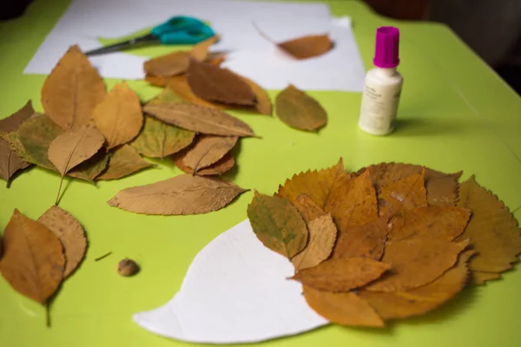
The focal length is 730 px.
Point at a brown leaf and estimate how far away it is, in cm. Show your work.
Position in the image: (177, 195)
Edges: (108, 202), (245, 190)
Size in pixels = sqrt((245 - 108)**2 + (202 - 190)**2) = 138 px
Real size ~ 10.0 cm
Depth = focal length * real size / size in pixels = 730 * 10.0 / 138 = 52.9 cm
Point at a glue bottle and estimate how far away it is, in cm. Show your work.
Position in the image: (382, 85)
Edges: (375, 134), (390, 27)
Size in pixels = sqrt((390 - 375)**2 + (134 - 27)**2) = 108 px
Real size ~ 8.6 cm
Depth = focal length * real size / size in pixels = 730 * 8.6 / 108 = 58.1 cm
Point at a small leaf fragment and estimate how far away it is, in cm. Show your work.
Position in the image: (278, 225)
Edges: (253, 196), (300, 250)
Size in pixels = sqrt((300 - 253)**2 + (250 - 196)**2) = 72 px
Real size ~ 4.9 cm
Depth = focal length * real size / size in pixels = 730 * 4.9 / 72 = 49.7 cm
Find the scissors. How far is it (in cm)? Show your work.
Position in the image: (165, 35)
Edges: (85, 54), (208, 26)
Size in pixels = sqrt((208 - 85)**2 + (54 - 26)**2) = 126 px
Real size ~ 12.9 cm
Depth = focal length * real size / size in pixels = 730 * 12.9 / 126 = 74.7 cm
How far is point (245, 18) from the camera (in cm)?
81.1
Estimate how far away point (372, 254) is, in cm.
47.8
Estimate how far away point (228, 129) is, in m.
0.59
